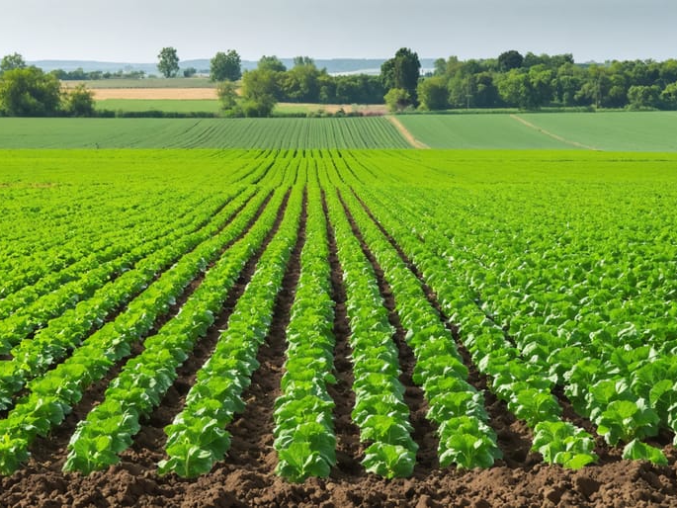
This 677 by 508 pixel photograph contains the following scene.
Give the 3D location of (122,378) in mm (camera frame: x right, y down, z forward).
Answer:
(-2782, 1594, 9190)

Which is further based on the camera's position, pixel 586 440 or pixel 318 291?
pixel 318 291

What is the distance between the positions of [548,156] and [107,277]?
6862 centimetres

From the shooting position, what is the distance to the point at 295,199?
4134 centimetres

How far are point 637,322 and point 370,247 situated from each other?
13.3m

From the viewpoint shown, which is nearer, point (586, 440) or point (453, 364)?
point (586, 440)

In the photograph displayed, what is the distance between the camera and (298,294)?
592 inches

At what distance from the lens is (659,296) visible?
1416 cm

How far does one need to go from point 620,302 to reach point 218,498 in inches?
346

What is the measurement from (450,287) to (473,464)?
813 centimetres

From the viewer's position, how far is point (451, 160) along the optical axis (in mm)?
77610

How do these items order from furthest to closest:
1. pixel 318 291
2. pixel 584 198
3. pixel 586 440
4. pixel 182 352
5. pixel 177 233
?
pixel 584 198 > pixel 177 233 > pixel 318 291 > pixel 182 352 > pixel 586 440

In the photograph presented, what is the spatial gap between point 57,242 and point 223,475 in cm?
1864

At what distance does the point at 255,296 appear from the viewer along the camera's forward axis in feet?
48.5

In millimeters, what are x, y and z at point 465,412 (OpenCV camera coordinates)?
(1426, 1779, 8189)

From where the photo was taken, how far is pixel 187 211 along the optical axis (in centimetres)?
3468

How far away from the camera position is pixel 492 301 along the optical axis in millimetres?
14415

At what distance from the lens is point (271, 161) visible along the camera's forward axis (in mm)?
76944

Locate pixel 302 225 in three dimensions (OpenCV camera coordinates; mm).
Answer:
(-1547, -1221, 31322)

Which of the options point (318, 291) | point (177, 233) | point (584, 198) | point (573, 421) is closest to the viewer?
point (573, 421)

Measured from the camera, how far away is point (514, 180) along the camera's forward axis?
179 feet

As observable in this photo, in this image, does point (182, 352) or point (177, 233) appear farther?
point (177, 233)

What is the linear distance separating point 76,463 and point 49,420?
1.39 m
